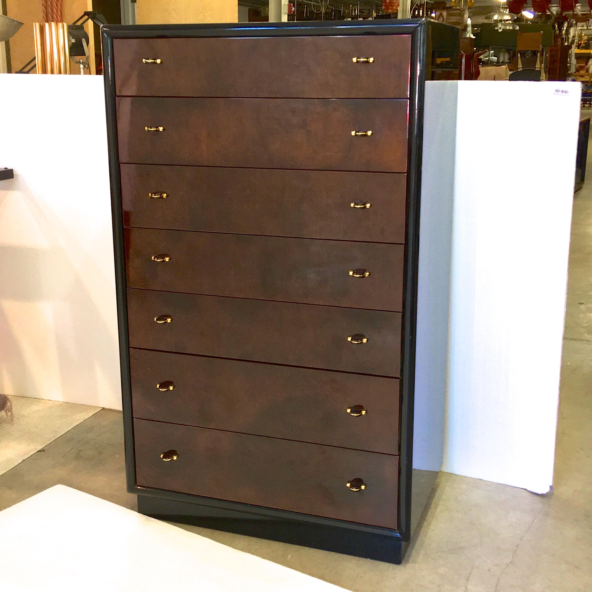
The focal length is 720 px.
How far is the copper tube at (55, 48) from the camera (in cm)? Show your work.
Endpoints: (55, 23), (56, 74)
Actual size ≈ 20.8 cm
Apparent size = sqrt((56 - 55)^2 + (74 - 23)^2) = 51 px
Depth = focal length * actual size / apparent size = 720 * 20.8 / 51 = 293.6 cm
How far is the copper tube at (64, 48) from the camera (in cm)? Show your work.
Endpoints: (61, 23), (65, 74)
Actual size ≈ 21.0 cm
Apparent size = sqrt((65 - 61)^2 + (74 - 23)^2) = 51 px
Depth = focal length * actual size / apparent size = 720 * 21.0 / 51 = 296.5 cm
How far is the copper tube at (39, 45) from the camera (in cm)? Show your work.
Endpoints: (38, 23), (40, 73)
Actual size ≈ 20.8 cm
Apparent size = sqrt((40 - 38)^2 + (73 - 23)^2) = 50 px
Depth = focal length * actual size / apparent size = 720 * 20.8 / 50 = 299.5 cm
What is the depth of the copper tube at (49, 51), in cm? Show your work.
Endpoints: (49, 22), (51, 73)
Actual size ≈ 20.9 cm
Apparent size = sqrt((51 - 49)^2 + (73 - 22)^2) = 51 px
Depth = focal length * actual size / apparent size = 720 * 20.9 / 51 = 295.1 cm
